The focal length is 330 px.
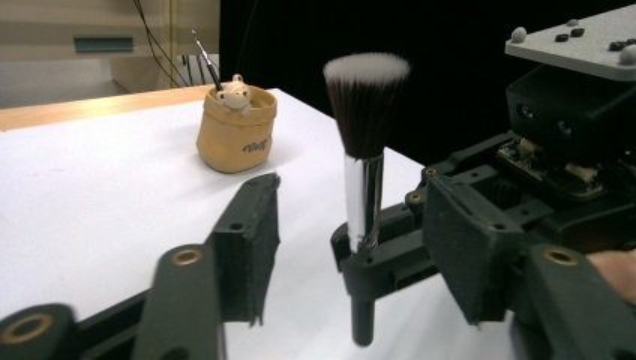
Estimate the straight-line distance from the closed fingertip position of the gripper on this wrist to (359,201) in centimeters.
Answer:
1.1

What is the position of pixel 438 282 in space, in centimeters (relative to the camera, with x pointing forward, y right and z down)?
(29.9, 11.0, 9.5)

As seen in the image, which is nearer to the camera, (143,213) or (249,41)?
(143,213)

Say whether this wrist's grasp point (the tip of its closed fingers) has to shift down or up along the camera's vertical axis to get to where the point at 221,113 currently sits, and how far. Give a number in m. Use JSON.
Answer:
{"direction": "up", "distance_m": 0.074}

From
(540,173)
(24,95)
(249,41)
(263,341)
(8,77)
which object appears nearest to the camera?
(540,173)

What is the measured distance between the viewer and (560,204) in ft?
0.45

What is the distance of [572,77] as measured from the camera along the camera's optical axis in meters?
0.13

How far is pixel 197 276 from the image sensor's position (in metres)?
0.06

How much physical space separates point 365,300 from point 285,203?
21.6 centimetres

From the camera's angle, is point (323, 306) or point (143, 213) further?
point (143, 213)

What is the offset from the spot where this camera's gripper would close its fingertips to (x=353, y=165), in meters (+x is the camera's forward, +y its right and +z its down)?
(0.001, 0.003, -0.012)

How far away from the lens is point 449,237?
8.7cm

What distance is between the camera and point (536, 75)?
145 millimetres

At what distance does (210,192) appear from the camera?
0.33 meters

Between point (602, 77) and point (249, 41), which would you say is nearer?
point (602, 77)

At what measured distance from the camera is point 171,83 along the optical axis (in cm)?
157.9

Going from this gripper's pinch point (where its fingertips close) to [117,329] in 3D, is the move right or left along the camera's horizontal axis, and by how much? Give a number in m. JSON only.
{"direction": "left", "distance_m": 0.050}

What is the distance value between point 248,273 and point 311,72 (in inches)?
46.15

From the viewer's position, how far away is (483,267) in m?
0.07

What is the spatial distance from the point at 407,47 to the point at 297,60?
0.43m

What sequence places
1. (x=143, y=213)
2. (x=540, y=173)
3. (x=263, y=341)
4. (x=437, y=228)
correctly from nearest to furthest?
(x=437, y=228)
(x=540, y=173)
(x=263, y=341)
(x=143, y=213)

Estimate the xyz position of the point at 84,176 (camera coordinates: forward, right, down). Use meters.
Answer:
(0.307, -0.223, -0.003)

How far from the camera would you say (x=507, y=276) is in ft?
0.23

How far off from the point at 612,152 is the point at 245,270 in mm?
151

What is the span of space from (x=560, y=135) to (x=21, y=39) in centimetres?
155.3

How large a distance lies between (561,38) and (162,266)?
16.5 cm

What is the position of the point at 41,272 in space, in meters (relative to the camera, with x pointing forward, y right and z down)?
(0.221, -0.190, 0.064)
